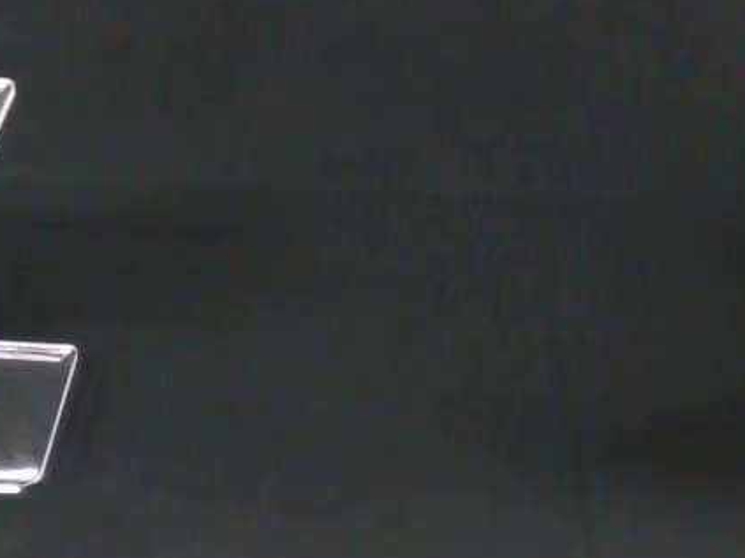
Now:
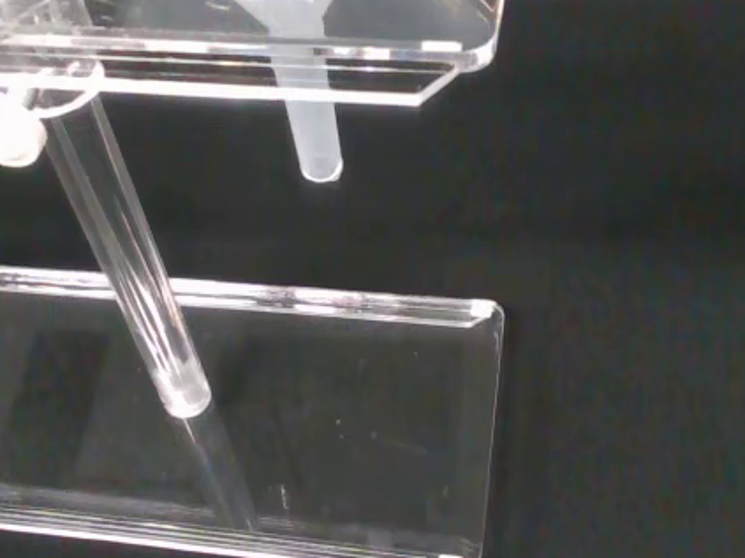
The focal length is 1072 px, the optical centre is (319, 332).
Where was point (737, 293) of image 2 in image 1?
[213, 343]
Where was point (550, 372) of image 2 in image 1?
[101, 384]
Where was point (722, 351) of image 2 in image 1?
[199, 372]
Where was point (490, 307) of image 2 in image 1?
[70, 348]
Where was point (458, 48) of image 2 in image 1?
out of view
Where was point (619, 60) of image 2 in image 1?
[172, 218]
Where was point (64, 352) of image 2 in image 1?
out of view
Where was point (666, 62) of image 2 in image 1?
[199, 220]
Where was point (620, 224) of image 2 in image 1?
[156, 307]
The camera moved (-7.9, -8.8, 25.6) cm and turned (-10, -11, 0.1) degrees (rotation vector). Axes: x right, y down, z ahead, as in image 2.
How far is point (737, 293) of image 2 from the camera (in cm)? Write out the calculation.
Match in image 1: (213, 343)
Lens distortion: small
With the camera's turn undone = (213, 343) rotated by (10, 11, -0.1) degrees = (420, 154)
Disparity in x = 420 - 737 = -317 px
Pixels from centre = 420 - 319 = 101 px
Depth = (focal length * move right - pixels from centre * move ahead) / disparity = (1072 * (-7.9) - 101 * 25.6) / (-317) = (-8468.8 - 2585.6) / (-317) = -11054.4 / (-317) = 34.9 cm
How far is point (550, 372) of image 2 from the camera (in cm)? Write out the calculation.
Match in image 1: (101, 384)
Lens distortion: small
With the camera's turn undone = (101, 384) rotated by (10, 11, -0.1) degrees = (309, 197)
Disparity in x = 309 - 550 = -241 px
Pixels from centre = 309 - 319 = -10 px
Depth = (focal length * move right - pixels from centre * move ahead) / disparity = (1072 * (-7.9) - (-10) * 25.6) / (-241) = (-8468.8 - (-256)) / (-241) = -8212.8 / (-241) = 34.1 cm
